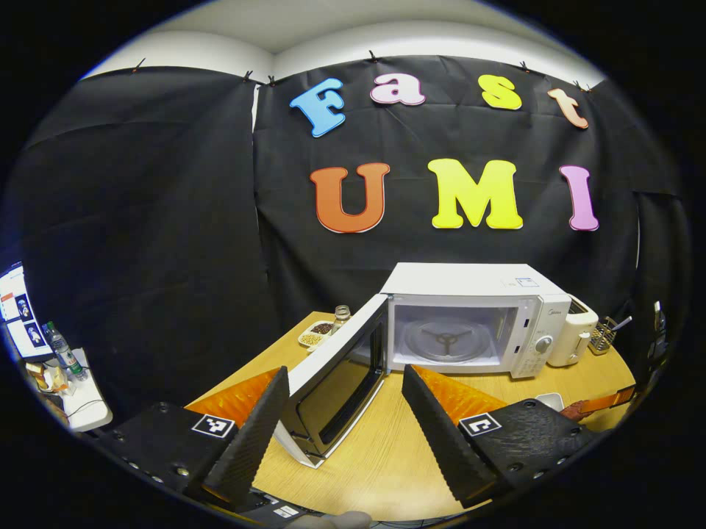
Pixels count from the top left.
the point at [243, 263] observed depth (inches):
34
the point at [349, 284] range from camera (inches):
35
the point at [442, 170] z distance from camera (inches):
29
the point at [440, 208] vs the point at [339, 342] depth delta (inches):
19
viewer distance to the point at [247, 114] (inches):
30
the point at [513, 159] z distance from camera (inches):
25
